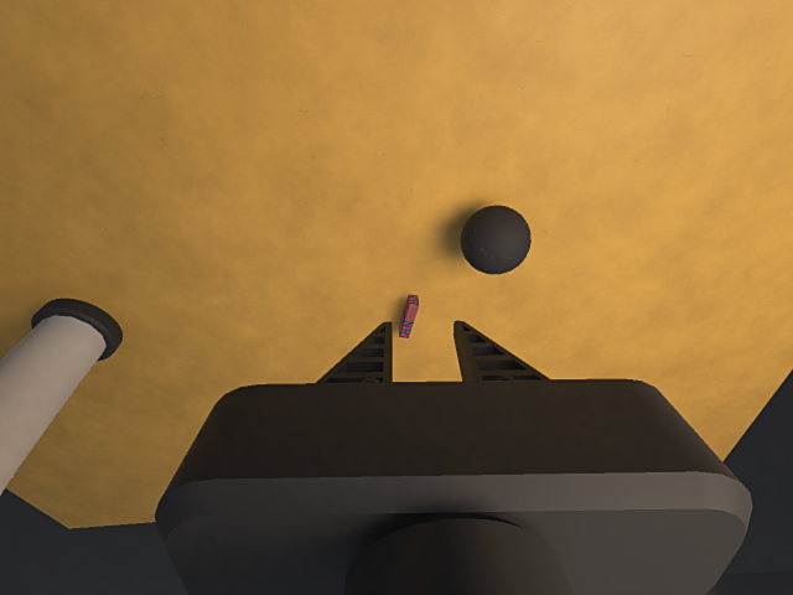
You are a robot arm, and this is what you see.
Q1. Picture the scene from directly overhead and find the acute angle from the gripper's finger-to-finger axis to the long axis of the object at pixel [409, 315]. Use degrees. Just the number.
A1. 77

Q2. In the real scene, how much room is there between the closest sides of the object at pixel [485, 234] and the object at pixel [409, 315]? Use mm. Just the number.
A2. 83

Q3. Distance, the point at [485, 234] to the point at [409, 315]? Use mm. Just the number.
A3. 144

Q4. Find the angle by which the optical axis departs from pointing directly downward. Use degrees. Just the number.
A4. 38

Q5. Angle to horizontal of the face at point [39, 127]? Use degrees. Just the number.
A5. 0

